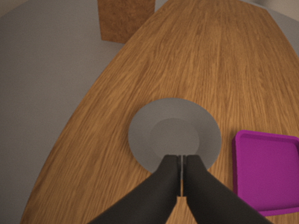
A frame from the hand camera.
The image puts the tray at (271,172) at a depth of 220 millimeters.
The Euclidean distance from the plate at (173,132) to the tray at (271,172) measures 178 millimeters.
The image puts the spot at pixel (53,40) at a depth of 1664 millimeters.
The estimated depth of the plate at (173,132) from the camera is 272 millimeters.
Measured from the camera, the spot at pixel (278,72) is 385 millimeters away.
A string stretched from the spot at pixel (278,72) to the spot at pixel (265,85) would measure 104 millimeters.
